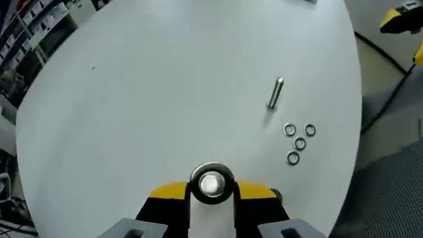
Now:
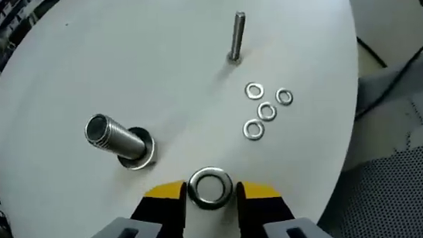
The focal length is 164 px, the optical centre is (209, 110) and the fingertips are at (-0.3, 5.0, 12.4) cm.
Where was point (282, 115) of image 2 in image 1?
[310, 144]
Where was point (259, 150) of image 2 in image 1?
[296, 172]
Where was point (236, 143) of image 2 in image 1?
[282, 169]
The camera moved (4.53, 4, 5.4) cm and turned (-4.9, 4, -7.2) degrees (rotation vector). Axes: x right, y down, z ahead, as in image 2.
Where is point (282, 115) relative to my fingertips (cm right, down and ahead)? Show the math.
In image 1: (310, 144)
Lens distortion: too large to triangulate
Depth ≈ 14.7 cm
Right of the camera ≈ 7.0 cm
Down from the camera ≈ 0.5 cm
From the fingertips = (right, down, depth) - fingertips = (7.0, 0.5, 14.7) - (-0.3, 5.0, 12.4) = (7.3, -4.5, 2.3) cm
Between the fingers? no
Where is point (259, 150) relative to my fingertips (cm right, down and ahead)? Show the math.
In image 1: (296, 172)
Lens distortion: too large to triangulate
Depth ≈ 13.4 cm
Right of the camera ≈ 4.3 cm
Down from the camera ≈ 3.4 cm
From the fingertips = (right, down, depth) - fingertips = (4.3, 3.4, 13.4) - (-0.3, 5.0, 12.4) = (4.6, -1.6, 1.0) cm
Between the fingers? maybe
